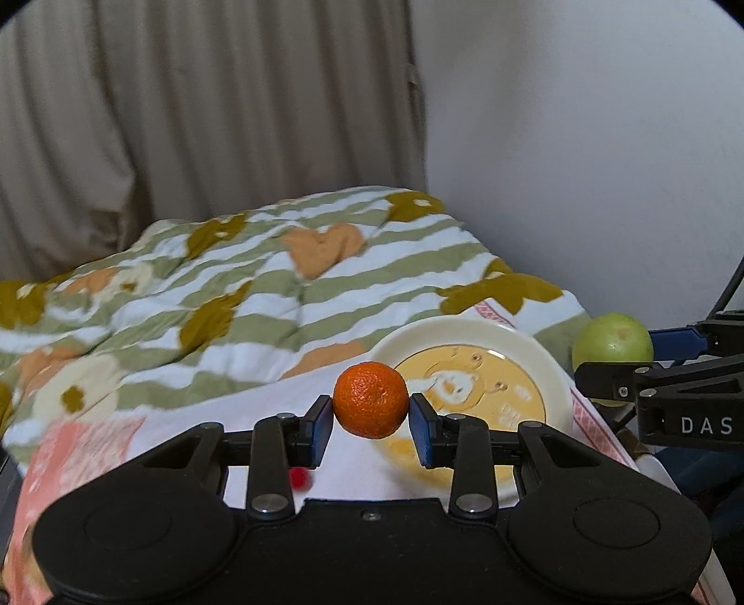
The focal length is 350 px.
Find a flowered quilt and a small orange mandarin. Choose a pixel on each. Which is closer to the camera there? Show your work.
Flowered quilt: pixel (223, 305), depth ≈ 73.0 cm
Small orange mandarin: pixel (370, 393), depth ≈ 14.0 cm
Comparison: 14.0 < 73.0
Closer: small orange mandarin
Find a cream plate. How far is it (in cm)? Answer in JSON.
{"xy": [474, 366], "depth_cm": 34.9}
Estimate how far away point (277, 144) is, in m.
1.159
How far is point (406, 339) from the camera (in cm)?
35.8
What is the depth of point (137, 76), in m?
0.746
